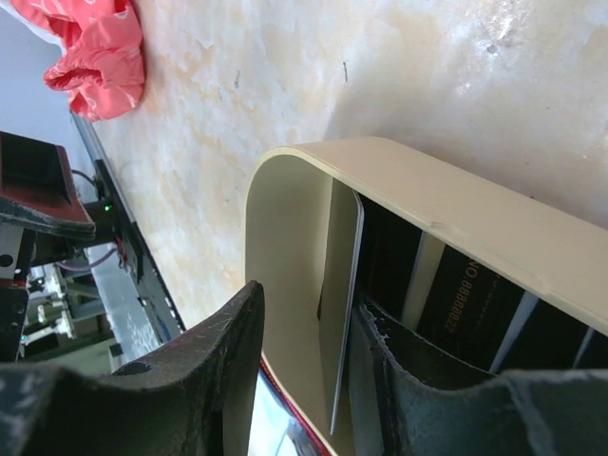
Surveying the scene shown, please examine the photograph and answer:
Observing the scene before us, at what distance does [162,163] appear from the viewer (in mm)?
382

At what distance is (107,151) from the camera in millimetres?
586

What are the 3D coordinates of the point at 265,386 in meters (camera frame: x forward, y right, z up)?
(0.291, -0.027, -0.112)

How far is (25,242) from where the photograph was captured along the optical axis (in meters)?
0.20

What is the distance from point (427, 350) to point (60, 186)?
0.15 metres

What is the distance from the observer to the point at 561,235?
8.6 centimetres

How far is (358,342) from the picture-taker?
102 mm

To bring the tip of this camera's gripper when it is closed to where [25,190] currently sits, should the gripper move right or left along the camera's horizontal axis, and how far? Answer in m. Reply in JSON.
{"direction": "left", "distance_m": 0.100}

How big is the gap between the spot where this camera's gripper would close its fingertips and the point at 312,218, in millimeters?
31

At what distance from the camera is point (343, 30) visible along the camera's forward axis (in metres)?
0.15

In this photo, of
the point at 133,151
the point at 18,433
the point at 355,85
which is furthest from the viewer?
the point at 133,151

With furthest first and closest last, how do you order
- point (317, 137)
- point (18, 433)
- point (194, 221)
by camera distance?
1. point (194, 221)
2. point (317, 137)
3. point (18, 433)

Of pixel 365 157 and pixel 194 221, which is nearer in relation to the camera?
pixel 365 157

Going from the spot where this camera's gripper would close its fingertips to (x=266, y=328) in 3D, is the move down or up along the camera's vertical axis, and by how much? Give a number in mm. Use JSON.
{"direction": "down", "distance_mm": 21}

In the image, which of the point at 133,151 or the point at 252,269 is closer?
the point at 252,269

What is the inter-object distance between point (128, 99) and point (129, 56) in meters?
0.06

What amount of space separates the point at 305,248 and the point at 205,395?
11.2 cm

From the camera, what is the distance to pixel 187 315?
0.43m

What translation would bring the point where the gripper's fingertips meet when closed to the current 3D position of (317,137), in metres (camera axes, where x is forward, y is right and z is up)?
(0.031, 0.006, 0.061)

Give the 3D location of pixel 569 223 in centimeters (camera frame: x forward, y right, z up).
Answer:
(9.0, 6.0, 0.1)

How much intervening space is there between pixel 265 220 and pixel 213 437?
0.10 m

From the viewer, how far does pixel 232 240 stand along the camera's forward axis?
287 mm

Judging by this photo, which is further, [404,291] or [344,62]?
[344,62]

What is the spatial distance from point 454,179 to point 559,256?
3.7 cm

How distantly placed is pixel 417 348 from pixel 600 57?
7.6cm

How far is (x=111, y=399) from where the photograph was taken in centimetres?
4.0

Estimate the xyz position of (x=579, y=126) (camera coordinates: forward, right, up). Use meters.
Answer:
(0.096, 0.066, 0.024)
